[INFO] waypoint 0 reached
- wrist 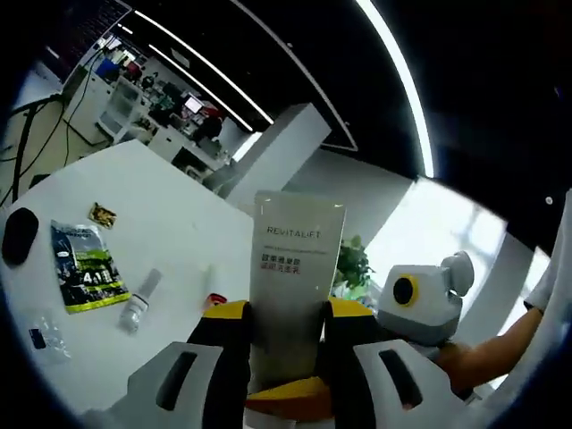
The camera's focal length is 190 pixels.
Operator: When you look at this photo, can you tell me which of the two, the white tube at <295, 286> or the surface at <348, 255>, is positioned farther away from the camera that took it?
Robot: The surface at <348, 255>.
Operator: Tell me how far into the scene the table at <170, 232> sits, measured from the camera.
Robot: 41.8 cm from the camera.
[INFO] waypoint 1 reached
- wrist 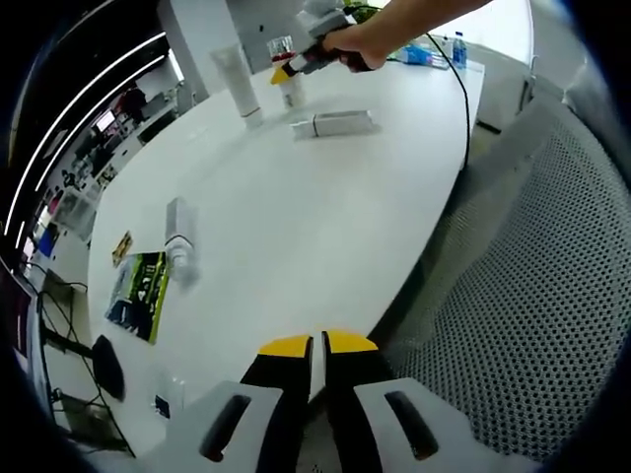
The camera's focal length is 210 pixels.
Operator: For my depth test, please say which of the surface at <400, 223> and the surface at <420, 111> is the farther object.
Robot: The surface at <420, 111> is the farther one.
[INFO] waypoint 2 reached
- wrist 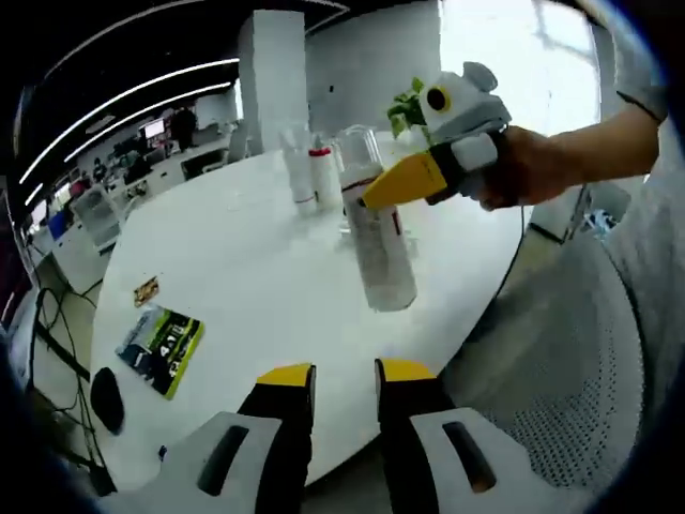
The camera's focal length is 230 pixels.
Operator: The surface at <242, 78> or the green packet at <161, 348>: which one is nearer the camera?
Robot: The green packet at <161, 348> is nearer the lens.
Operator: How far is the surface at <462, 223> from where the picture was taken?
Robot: The surface at <462, 223> sits about 40.3 cm away.
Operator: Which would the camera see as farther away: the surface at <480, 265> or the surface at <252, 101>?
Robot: That's the surface at <252, 101>.
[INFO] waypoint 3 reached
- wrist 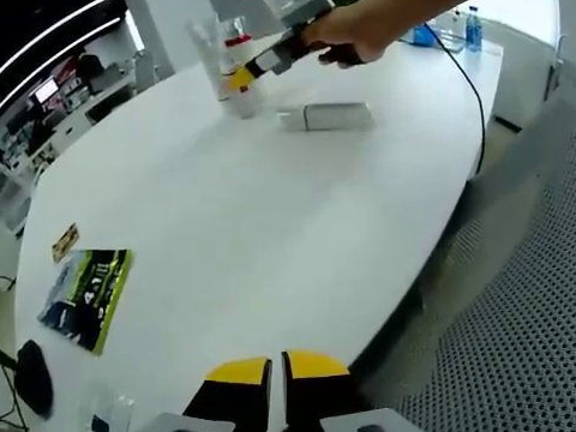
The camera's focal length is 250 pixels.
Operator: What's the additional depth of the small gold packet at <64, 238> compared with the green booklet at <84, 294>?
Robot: It's 8.9 cm farther away.
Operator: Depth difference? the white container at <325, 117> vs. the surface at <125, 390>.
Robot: My estimate is 16.3 cm.
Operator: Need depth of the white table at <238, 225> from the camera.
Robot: That's 23.1 cm.
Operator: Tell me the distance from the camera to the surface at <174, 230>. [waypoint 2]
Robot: Close to 45.6 cm.
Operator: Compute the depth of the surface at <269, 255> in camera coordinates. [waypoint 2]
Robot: That's 35.2 cm.
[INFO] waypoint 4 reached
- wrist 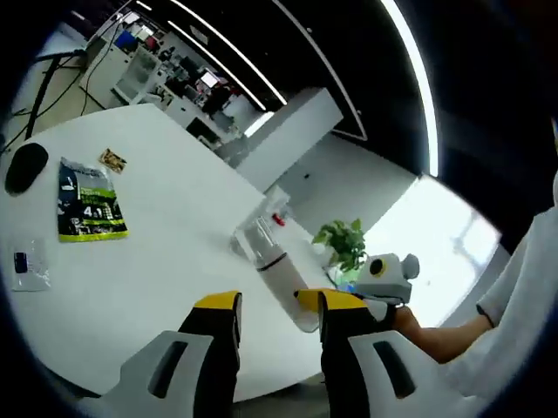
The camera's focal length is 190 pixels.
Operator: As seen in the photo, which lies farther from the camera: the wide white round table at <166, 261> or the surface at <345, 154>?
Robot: Looks like the surface at <345, 154>.
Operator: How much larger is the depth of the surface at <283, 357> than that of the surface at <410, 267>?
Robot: The surface at <283, 357> is farther by 5.3 cm.
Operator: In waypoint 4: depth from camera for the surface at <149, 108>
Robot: About 62.7 cm from the camera.
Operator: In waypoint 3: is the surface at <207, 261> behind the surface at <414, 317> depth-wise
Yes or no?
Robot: yes
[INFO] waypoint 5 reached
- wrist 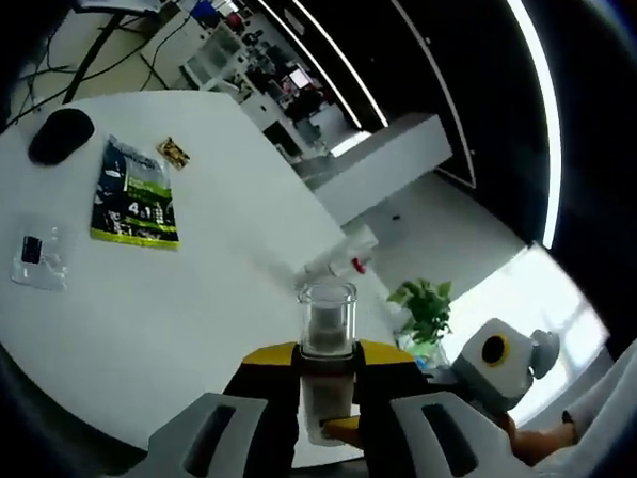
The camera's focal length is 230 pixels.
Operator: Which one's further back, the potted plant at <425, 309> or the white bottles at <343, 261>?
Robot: Farther: the potted plant
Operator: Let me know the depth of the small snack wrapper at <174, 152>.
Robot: Roughly 31.5 cm from the viewpoint.
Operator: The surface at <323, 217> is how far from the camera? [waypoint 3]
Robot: About 21.7 cm.
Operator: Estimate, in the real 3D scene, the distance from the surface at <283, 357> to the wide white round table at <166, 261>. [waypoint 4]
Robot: 26.1 cm
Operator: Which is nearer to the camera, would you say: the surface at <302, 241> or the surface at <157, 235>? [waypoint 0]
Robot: Should be the surface at <302, 241>.
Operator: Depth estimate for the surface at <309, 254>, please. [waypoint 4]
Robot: About 105.8 cm from the camera.
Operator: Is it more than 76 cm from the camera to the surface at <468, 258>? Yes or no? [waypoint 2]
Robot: no
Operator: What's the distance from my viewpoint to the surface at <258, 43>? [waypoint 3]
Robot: 95.6 cm or so.
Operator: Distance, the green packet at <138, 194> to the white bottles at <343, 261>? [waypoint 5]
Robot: It comes to 37.1 cm.
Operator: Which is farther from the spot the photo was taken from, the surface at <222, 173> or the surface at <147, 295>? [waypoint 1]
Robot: It would be the surface at <222, 173>.
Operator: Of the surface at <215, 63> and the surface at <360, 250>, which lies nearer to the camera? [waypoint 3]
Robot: The surface at <360, 250> is nearer the lens.
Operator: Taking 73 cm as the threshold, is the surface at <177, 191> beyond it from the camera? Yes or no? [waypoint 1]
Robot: no
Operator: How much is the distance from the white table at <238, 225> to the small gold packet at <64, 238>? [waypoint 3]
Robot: roughly 32.2 cm
